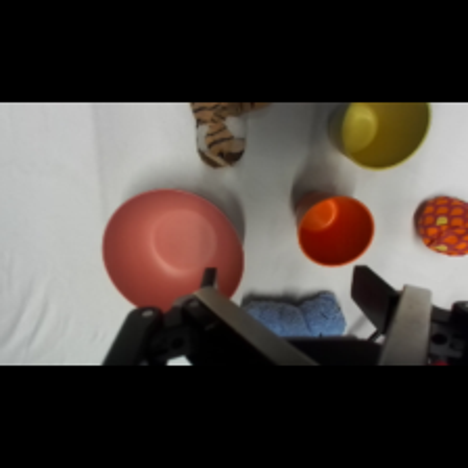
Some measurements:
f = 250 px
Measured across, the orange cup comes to 9.0 centimeters.
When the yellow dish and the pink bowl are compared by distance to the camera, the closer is the yellow dish.
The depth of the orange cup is 32.5 centimeters.
